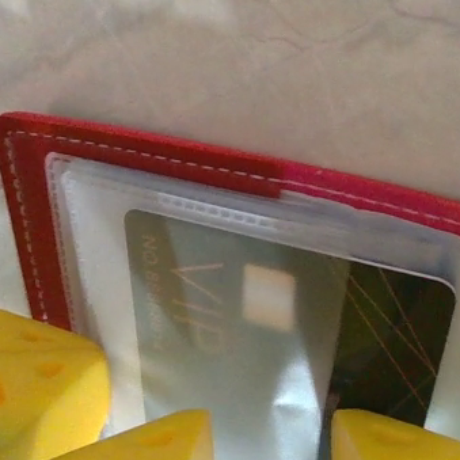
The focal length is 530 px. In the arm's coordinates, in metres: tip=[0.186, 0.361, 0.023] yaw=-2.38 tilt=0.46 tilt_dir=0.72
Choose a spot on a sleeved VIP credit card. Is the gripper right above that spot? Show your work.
Sleeved VIP credit card: at (246, 301)
Spot straight below the gripper: (291, 407)
Error right in the picture ~ -0.008 m
Error up in the picture ~ 0.020 m
Picture right, in the arm's axes = (cos(yaw), sin(yaw)) = (cos(-2.38), sin(-2.38)) = (-0.724, -0.690)
Picture up, in the arm's axes = (-sin(yaw), cos(yaw)) = (0.690, -0.724)
Move = error right * picture right + error up * picture up = -0.008 * (-0.724, -0.690) + 0.020 * (0.690, -0.724) = (0.020, -0.009) m
Target = tip + move = (0.186, 0.361) + (0.020, -0.009) = (0.206, 0.352) m
Length of the move = sqrt(0.020**2 + (-0.009)**2) = 0.022 m
Lined up (within 0.02 m)? 0.022 >= 0.02, so no
